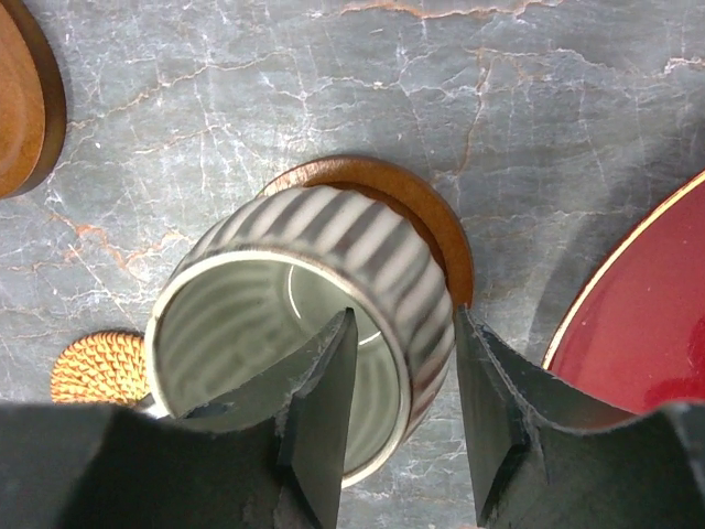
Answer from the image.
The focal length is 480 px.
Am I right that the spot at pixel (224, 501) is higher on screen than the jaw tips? no
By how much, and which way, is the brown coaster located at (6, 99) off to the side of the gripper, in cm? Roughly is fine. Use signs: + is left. 18
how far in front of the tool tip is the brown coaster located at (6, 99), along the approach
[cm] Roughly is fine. 11
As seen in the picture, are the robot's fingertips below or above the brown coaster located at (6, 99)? below
